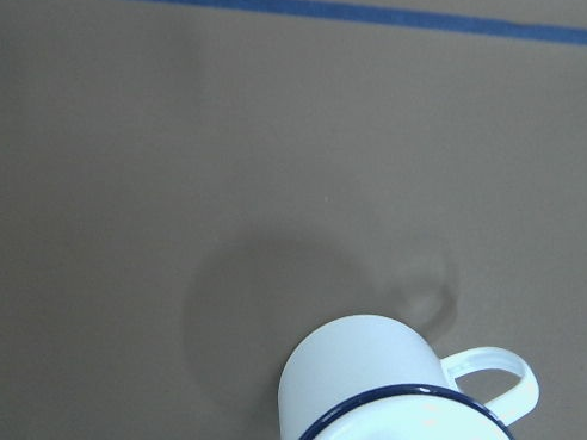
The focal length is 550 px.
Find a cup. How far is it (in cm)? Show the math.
Position in the image: (363, 365)
Opposite edges: (280, 377), (533, 376)
Apparent size = √((533 − 280)² + (377 − 376)²) = 253 px
True size ≈ 13.4 cm
Distance from the camera = focal length × true size ÷ apparent size = 550 × 13.4 ÷ 253 = 29.1 cm
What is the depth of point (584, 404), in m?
0.347
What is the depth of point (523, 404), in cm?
26.5
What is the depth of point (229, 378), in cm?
32.6
